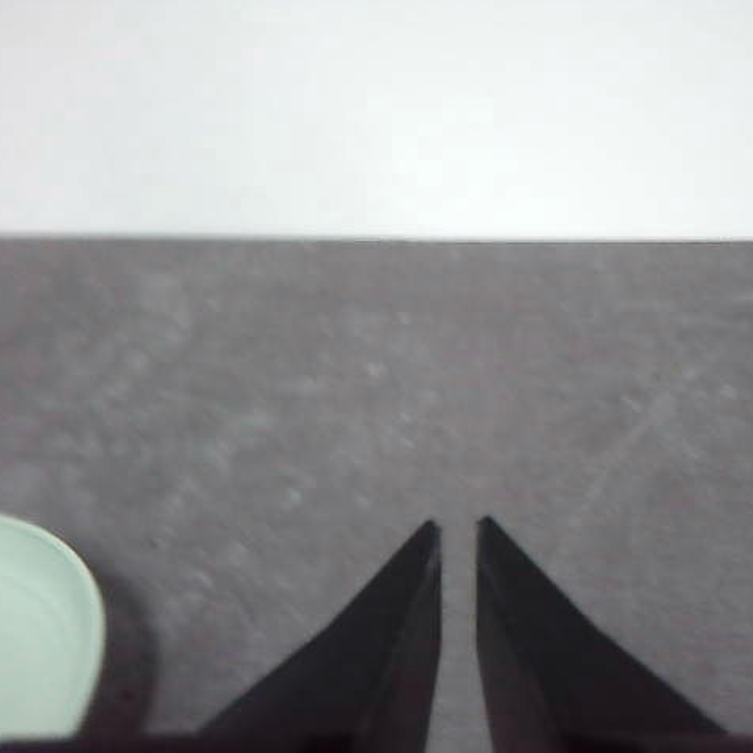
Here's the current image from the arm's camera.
1. With respect to the gripper, is the green plate @ (10,629) located on the left or on the right?
Left
2. What forward distance along the approach axis separates the fingertips from the green plate @ (10,629)?
0.116 m
3. Please report the up or down distance, in the wrist camera image, between the gripper's pointing line and the green plate @ (10,629).
Down by 0.120 m
